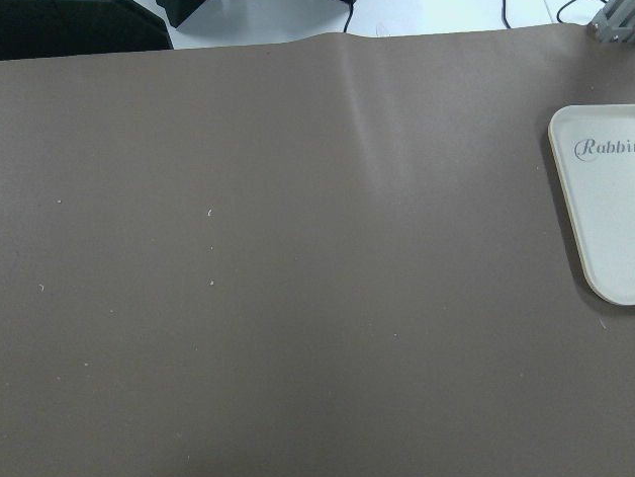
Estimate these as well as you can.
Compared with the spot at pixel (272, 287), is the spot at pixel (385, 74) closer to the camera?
no
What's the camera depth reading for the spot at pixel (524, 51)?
Roughly 55.0 cm.
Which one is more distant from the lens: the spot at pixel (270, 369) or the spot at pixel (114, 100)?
The spot at pixel (114, 100) lies farther out.
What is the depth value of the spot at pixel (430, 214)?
That's 47.5 cm.
